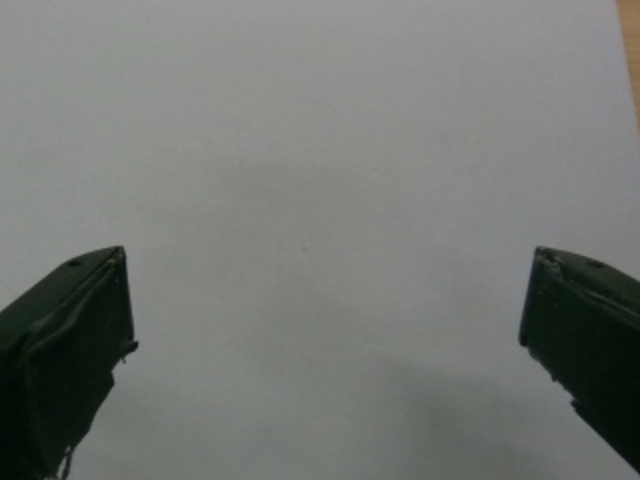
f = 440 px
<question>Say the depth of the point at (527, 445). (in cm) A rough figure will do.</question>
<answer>Depth: 13 centimeters.</answer>
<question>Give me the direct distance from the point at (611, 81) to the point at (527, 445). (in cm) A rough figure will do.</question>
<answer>Somewhere around 17 centimeters.</answer>
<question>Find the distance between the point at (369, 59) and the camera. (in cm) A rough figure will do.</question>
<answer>Close to 21 centimeters.</answer>
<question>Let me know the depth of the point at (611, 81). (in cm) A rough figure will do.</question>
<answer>That's 21 centimeters.</answer>
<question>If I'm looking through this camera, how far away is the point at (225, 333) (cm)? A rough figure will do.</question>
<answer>The point at (225, 333) sits about 14 centimeters away.</answer>
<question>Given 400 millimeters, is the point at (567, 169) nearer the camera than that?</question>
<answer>yes</answer>
